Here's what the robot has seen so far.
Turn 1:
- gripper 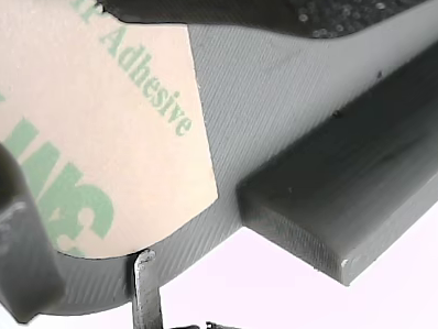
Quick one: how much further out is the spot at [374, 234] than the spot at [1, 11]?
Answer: About 3.4 cm
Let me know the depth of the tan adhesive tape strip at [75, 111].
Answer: About 8.8 cm
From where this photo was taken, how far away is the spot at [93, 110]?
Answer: About 9.0 cm
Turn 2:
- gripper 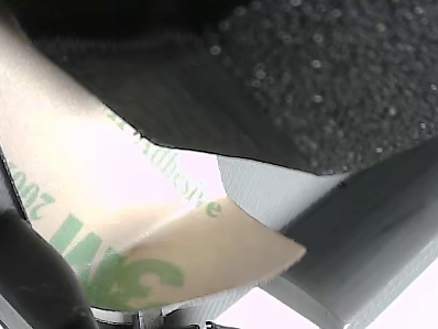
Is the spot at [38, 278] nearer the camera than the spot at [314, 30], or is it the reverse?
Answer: The spot at [314, 30]
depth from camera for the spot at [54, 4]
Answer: About 6.7 cm
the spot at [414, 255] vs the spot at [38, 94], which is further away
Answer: The spot at [414, 255]
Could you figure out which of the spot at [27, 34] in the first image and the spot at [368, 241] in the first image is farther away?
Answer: The spot at [368, 241] in the first image
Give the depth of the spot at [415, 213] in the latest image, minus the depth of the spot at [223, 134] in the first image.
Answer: 2.4 cm
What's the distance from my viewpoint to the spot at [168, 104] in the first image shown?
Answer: About 9.8 cm
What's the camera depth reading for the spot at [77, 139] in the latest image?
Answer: About 9.3 cm
